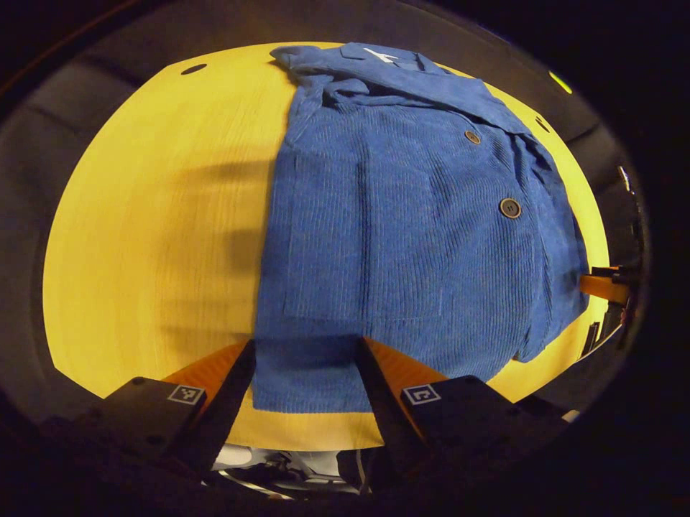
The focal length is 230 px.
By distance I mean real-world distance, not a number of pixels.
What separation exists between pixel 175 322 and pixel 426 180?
25.2cm

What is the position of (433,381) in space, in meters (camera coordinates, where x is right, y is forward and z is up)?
(0.045, 0.090, -0.065)

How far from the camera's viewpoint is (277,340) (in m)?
0.142

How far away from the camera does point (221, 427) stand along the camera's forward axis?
0.207 ft

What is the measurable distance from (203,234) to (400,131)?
21.8 cm

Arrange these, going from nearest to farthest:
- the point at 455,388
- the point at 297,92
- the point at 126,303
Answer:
the point at 455,388, the point at 126,303, the point at 297,92

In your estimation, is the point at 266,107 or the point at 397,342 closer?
the point at 397,342

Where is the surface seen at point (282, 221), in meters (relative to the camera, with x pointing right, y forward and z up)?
(-0.046, 0.165, 0.032)

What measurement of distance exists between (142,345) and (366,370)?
7.59 inches

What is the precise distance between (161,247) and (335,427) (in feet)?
0.762

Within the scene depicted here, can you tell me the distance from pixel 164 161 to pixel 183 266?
0.469ft

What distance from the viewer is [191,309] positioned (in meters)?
0.148

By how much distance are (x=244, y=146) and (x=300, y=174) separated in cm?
7.3

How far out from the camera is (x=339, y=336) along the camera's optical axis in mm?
147

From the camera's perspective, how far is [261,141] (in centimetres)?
18.4

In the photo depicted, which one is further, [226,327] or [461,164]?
[461,164]

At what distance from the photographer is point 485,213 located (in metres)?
0.178

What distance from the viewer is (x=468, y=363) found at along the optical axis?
0.151 meters

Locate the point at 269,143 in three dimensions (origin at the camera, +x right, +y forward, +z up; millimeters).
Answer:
(-66, 185, 126)

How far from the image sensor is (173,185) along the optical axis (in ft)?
0.541

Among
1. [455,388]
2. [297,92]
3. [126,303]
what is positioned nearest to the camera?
[455,388]

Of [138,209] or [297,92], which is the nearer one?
[138,209]

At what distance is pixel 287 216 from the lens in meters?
0.166
